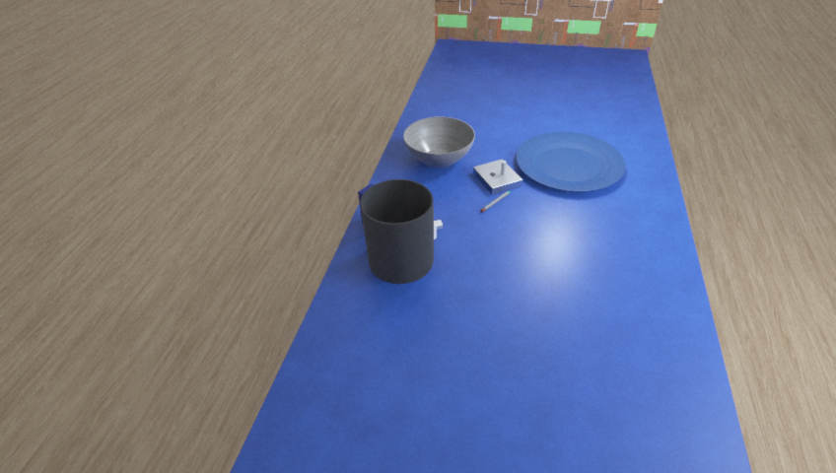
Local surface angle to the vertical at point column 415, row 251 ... 1°
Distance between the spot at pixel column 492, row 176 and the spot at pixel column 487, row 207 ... 0.103 metres
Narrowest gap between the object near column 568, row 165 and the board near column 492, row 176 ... 0.020 metres
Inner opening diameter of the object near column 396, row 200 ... 0.130 metres
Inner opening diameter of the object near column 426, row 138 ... 0.173 metres
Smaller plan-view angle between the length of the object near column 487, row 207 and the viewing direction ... 48°
